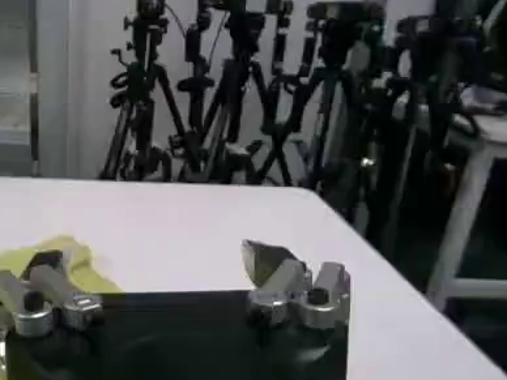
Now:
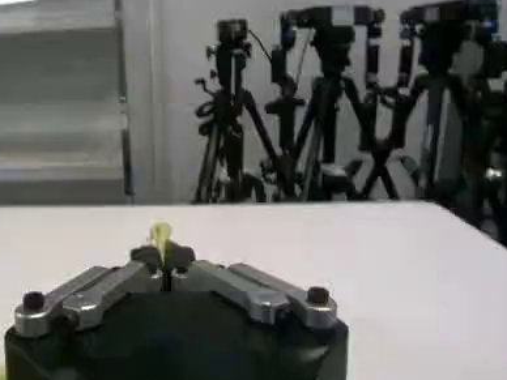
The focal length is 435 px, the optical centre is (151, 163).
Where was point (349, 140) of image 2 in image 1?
[252, 121]
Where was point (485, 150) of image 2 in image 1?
[364, 140]
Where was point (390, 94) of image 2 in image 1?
[291, 82]
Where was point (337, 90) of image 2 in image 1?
[245, 74]
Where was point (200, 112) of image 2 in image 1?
[114, 83]
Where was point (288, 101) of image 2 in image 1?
[199, 80]
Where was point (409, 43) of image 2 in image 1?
[313, 36]
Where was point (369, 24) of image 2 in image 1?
[279, 13]
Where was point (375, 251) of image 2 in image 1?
[256, 229]
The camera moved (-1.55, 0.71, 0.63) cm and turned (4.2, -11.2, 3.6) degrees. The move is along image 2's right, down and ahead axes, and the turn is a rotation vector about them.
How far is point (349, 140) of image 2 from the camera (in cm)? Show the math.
Match in image 1: (252, 121)
Lens distortion: small
With the camera's turn undone = (252, 121) rotated by (-4.2, 11.2, -3.6) degrees = (344, 142)
Parallax in x = 344 - 349 = -5 px, too small to triangulate
Depth ≈ 143.5 cm
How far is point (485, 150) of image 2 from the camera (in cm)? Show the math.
Match in image 1: (364, 140)
Lens distortion: small
With the camera's turn undone = (364, 140) rotated by (-4.2, 11.2, -3.6) degrees = (480, 153)
Parallax in x = 480 - 485 = -5 px, too small to triangulate
Depth ≈ 103.7 cm
